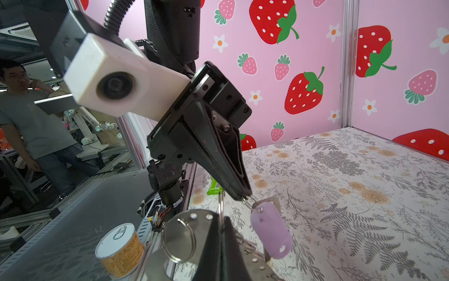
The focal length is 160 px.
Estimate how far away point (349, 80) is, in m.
0.694
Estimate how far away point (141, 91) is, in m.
0.103
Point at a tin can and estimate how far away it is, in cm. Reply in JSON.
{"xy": [119, 250], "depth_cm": 31.3}
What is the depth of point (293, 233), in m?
0.332
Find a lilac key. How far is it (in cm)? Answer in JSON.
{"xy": [270, 227], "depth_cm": 10.4}
